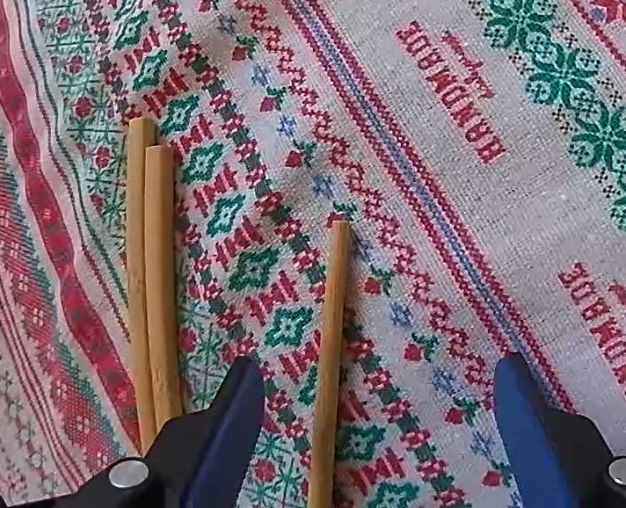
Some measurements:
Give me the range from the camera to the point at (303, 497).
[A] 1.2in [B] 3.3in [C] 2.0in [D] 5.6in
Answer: [D]
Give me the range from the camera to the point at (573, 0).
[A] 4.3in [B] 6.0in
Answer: [A]
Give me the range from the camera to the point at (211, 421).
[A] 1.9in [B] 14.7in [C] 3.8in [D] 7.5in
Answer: [C]
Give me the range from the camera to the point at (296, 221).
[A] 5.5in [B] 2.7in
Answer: [A]
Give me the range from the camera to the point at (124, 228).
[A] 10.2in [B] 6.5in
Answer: [B]
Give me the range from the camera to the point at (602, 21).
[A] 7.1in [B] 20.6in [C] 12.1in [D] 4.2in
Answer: [D]
